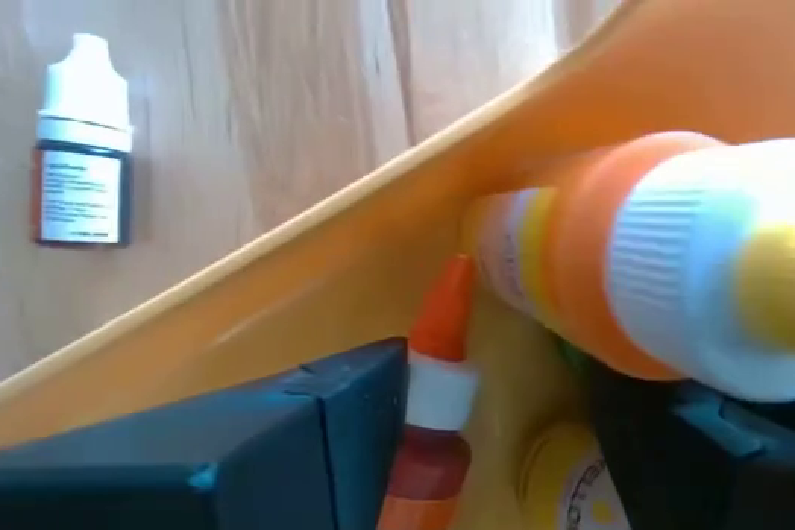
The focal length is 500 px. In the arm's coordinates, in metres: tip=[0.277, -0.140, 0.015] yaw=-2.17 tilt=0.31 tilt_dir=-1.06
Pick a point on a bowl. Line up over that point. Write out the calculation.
Bowl: pixel (267, 306)
Where the gripper would land: (492, 343)
Gap right in the picture ~ -0.054 m
Gap up in the picture ~ 0.009 m
Picture right, in the arm's axes = (cos(yaw), sin(yaw)) = (cos(-2.17), sin(-2.17)) = (-0.564, -0.826)
Picture up, in the arm's axes = (-sin(yaw), cos(yaw)) = (0.826, -0.564)
Move = gap right * picture right + gap up * picture up = -0.054 * (-0.564, -0.826) + 0.009 * (0.826, -0.564) = (0.038, 0.040) m
New position = tip + move = (0.277, -0.140) + (0.038, 0.040) = (0.315, -0.100) m
Distance to move = sqrt(0.038**2 + 0.040**2) = 0.055 m
Lined up already (within 0.02 m)? 0.055 >= 0.02, so no
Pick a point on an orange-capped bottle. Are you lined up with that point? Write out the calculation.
Orange-capped bottle: pixel (436, 381)
Where the gripper would land: (492, 343)
Gap right in the picture ~ -0.016 m
Gap up in the picture ~ -0.004 m
Picture right, in the arm's axes = (cos(yaw), sin(yaw)) = (cos(-2.17), sin(-2.17)) = (-0.564, -0.826)
Picture up, in the arm's axes = (-sin(yaw), cos(yaw)) = (0.826, -0.564)
Move = gap right * picture right + gap up * picture up = -0.016 * (-0.564, -0.826) + (-0.004) * (0.826, -0.564) = (0.006, 0.015) m
New position = tip + move = (0.277, -0.140) + (0.006, 0.015) = (0.283, -0.125) m
Distance to move = sqrt(0.006**2 + 0.015**2) = 0.016 m
Lined up (within 0.02 m)? 0.016 < 0.02, so yes
